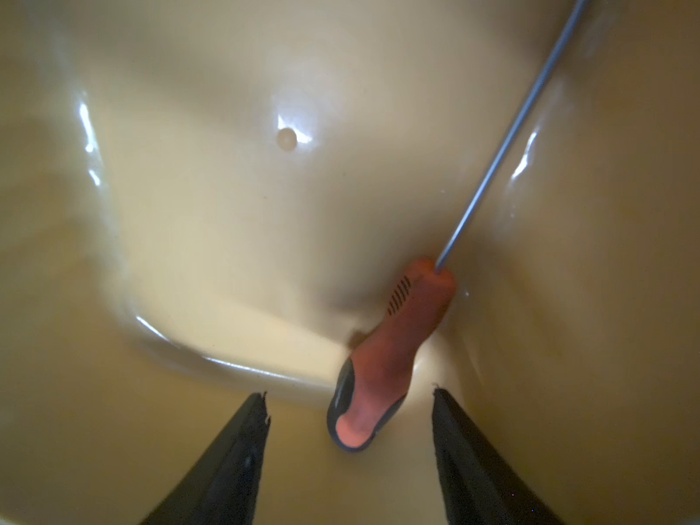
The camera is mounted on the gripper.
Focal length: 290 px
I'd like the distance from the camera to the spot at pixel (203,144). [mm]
87
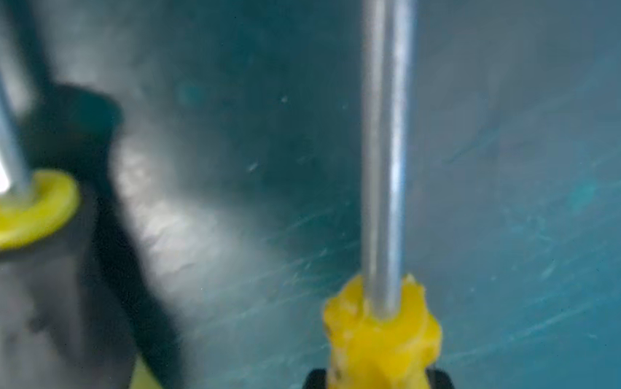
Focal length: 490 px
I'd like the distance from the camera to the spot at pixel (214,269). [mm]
94
